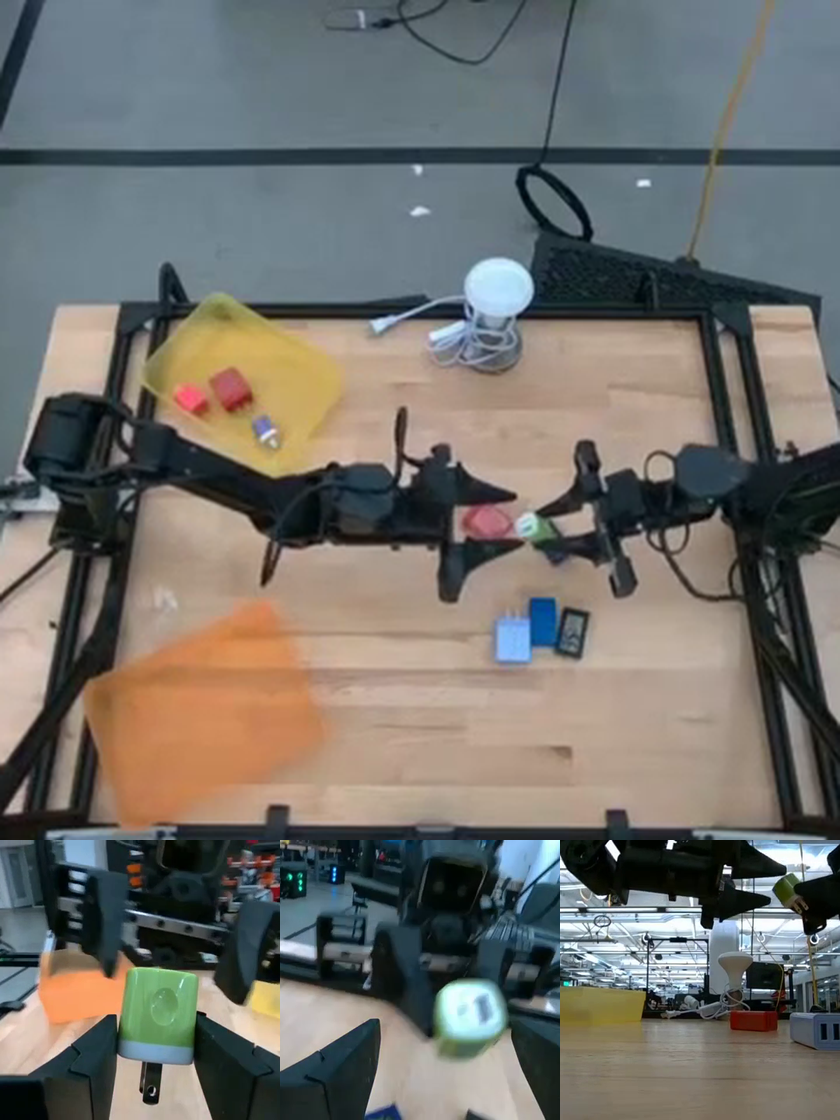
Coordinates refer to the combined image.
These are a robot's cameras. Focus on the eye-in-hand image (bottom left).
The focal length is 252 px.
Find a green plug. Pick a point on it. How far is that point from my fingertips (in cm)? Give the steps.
Where the fingertips would meet: at (152, 1023), depth: about 10.9 cm
Green plug: at (158, 1015), depth: about 9.4 cm
Ahead = object depth - fingertip depth = 9.4 - 10.9 = -1.5 cm
Right of the fingertips: about 0.0 cm
Down from the fingertips: about -0.6 cm
Straight-line distance = sqrt(ahead^2 + right^2 + down^2) = sqrt((-1.5)^2 + 0.0^2 + (-0.6)^2) = 1.6 cm
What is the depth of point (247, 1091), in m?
0.061
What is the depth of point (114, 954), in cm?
12.6
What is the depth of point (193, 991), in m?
0.097
